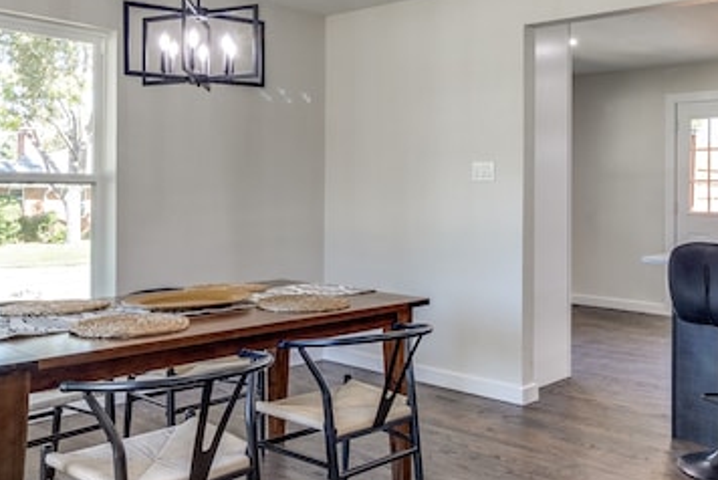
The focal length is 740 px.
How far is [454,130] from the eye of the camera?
4.41 metres

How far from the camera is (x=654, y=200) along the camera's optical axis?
6898 millimetres

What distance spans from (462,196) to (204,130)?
159cm

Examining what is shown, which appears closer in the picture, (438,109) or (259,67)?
(259,67)

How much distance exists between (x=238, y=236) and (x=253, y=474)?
2679mm

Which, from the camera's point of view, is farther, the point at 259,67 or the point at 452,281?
the point at 452,281

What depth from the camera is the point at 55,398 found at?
277 cm

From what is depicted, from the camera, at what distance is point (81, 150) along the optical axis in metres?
4.13

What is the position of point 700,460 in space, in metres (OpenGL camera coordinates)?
(1.47, -0.95, -3.11)

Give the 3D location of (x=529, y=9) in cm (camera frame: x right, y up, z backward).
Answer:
(94, 127, -397)

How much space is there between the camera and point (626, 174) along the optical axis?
23.4ft

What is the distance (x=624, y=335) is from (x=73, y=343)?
15.7 ft

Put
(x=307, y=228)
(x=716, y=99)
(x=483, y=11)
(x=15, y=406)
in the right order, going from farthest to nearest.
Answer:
(x=716, y=99) → (x=307, y=228) → (x=483, y=11) → (x=15, y=406)

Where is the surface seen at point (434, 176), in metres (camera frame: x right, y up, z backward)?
(0.47, 0.39, -4.53)

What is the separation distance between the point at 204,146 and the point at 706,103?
4.57 metres

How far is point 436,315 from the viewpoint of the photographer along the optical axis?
4563 millimetres

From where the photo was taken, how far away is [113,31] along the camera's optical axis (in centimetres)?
413

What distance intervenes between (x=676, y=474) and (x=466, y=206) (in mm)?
1916

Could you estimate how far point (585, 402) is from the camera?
4119mm

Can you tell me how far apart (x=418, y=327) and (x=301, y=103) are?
9.37 feet

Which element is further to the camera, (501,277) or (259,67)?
(501,277)

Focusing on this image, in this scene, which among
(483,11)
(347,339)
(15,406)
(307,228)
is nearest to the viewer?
(15,406)

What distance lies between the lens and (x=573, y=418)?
3.84 meters
